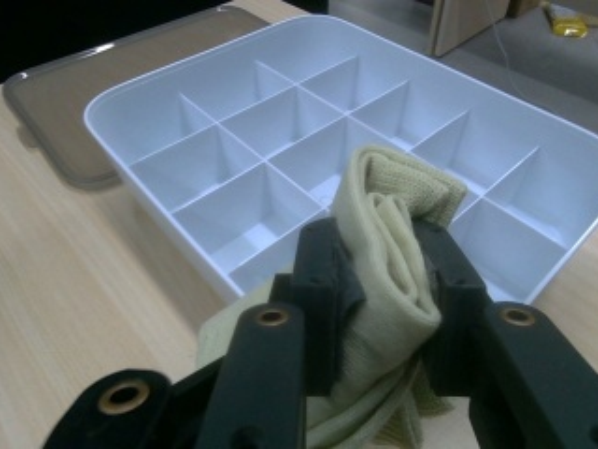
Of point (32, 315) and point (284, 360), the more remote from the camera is point (32, 315).
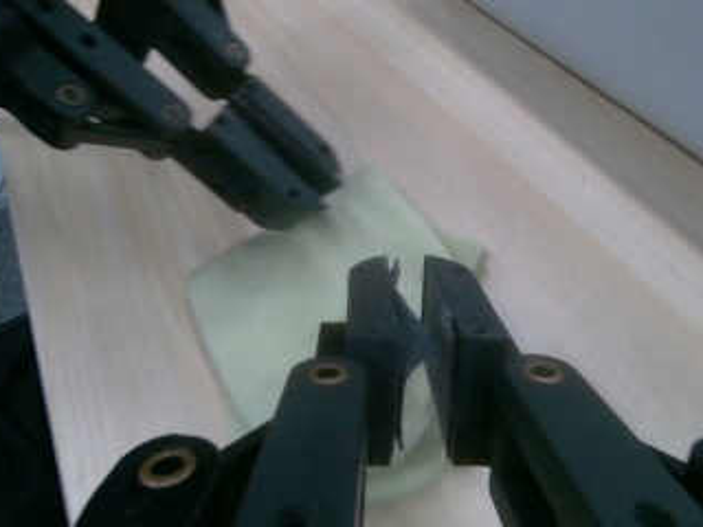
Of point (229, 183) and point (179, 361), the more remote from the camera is point (179, 361).
